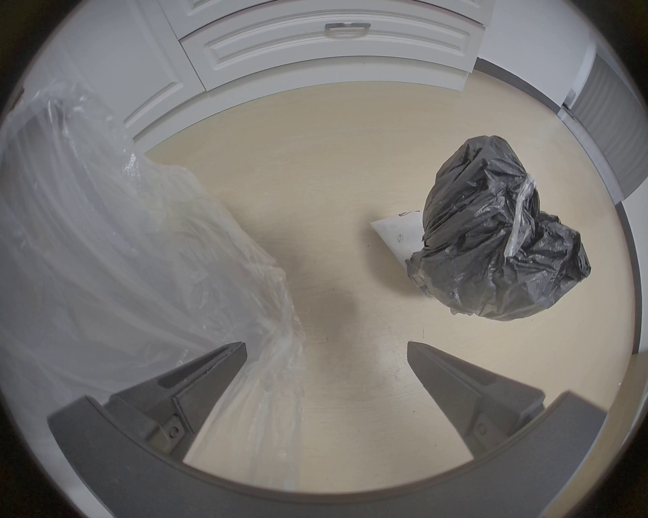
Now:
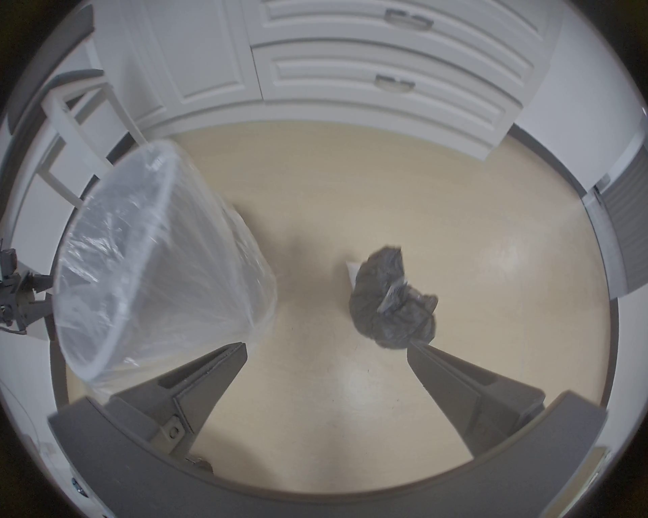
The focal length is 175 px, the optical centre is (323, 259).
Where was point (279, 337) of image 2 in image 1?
[315, 353]
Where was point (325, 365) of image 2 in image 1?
[390, 367]
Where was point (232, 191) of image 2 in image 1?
[198, 192]
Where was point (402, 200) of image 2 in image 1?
[402, 139]
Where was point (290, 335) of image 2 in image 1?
[330, 345]
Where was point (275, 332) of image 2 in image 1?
[306, 347]
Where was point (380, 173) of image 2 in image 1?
[364, 119]
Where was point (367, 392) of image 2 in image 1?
hidden
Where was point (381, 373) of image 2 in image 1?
[460, 349]
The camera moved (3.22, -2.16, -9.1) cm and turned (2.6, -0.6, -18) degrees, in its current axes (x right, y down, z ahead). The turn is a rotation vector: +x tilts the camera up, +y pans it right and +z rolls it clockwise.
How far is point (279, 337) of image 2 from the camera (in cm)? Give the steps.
Match in image 1: (315, 353)
Lens distortion: too large to triangulate
Depth ≈ 27.6 cm
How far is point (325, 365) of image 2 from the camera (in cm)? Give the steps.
Match in image 1: (390, 367)
Lens distortion: too large to triangulate
Depth ≈ 25.9 cm
